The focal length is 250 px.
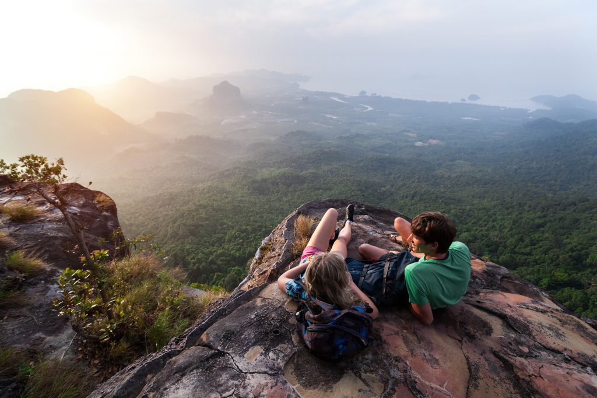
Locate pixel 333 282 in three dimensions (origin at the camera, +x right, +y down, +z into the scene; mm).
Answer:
(324, 783, 2365)

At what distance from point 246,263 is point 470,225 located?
110ft

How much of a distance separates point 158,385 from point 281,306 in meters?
1.46

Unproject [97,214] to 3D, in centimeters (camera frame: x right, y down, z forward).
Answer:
(-688, 54, 866)

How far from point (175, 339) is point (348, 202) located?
596cm

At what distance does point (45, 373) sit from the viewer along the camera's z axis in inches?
116

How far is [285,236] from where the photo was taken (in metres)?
5.70

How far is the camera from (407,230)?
466cm

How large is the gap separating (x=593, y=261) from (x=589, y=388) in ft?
106

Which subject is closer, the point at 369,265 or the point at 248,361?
the point at 248,361

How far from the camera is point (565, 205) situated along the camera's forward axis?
39.6m

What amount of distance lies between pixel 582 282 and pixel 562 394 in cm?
2753

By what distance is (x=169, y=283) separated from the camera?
605cm

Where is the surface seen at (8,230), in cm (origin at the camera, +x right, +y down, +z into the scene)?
(-676, 73, 591)

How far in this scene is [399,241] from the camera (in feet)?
16.9

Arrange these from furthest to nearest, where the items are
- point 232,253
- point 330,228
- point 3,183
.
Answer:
point 232,253, point 3,183, point 330,228

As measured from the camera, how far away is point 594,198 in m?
40.1

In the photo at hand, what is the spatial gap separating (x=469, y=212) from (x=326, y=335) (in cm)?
4926

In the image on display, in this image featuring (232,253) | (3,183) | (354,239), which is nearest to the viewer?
(354,239)

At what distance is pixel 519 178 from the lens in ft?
219

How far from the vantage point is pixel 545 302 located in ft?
12.5

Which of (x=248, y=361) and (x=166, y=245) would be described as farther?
(x=166, y=245)
